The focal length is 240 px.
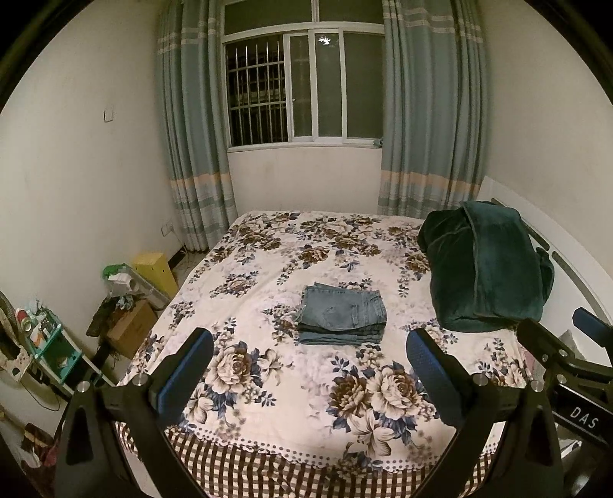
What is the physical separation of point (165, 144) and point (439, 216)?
7.562 feet

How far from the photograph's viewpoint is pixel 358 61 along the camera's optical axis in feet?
4.43

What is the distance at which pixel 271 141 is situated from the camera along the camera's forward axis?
1948mm

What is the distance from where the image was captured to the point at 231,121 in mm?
1889

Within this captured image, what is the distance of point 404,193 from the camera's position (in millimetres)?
1721

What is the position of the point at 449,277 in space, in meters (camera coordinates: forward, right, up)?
(0.911, 0.628, -0.079)

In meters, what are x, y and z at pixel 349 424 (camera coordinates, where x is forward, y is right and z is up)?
(0.570, 0.124, -0.493)

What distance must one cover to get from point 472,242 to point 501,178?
880 mm

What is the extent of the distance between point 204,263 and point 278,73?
1.72 m

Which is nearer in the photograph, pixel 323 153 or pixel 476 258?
pixel 476 258

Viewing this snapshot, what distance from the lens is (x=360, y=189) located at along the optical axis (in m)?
1.83

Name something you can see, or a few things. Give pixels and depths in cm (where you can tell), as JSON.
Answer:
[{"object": "dark green blanket", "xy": [487, 268], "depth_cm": 78.9}, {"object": "floral bed", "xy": [268, 383], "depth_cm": 69.6}, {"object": "white headboard", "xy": [567, 249]}, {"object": "cluttered green shelf", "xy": [50, 341]}, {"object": "curtained window", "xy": [303, 84]}, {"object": "yellow container", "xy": [155, 268], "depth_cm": 155.0}]

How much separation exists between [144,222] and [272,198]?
121.1cm

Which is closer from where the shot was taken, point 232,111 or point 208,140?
point 208,140

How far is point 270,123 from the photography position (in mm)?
1865

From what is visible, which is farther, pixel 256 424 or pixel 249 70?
pixel 249 70

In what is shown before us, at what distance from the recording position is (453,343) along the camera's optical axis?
0.78 metres

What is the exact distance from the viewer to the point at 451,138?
1394mm
